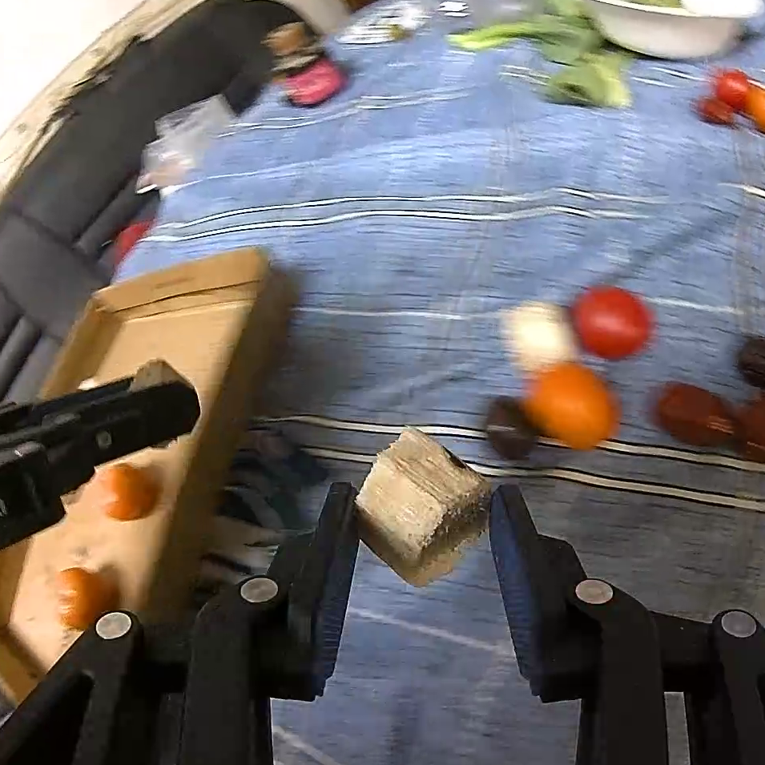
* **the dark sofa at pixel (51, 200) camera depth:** 858 millimetres
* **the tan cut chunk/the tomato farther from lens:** The tomato
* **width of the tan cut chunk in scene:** 30 millimetres
